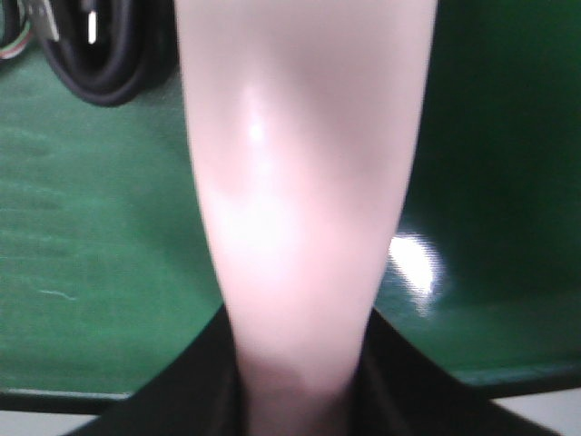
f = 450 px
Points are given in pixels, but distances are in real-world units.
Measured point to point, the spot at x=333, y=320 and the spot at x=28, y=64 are 11.9 cm apart.
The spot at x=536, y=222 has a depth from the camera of 15.4 cm.
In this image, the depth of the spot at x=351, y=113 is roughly 7.5 cm.
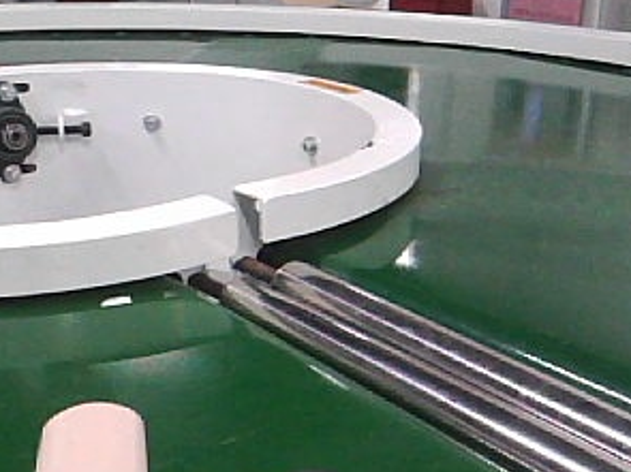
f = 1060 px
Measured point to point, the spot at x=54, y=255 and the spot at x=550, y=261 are 32.8 cm apart.
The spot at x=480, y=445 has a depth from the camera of 47.9 cm.
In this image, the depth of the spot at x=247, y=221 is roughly 69.6 cm.
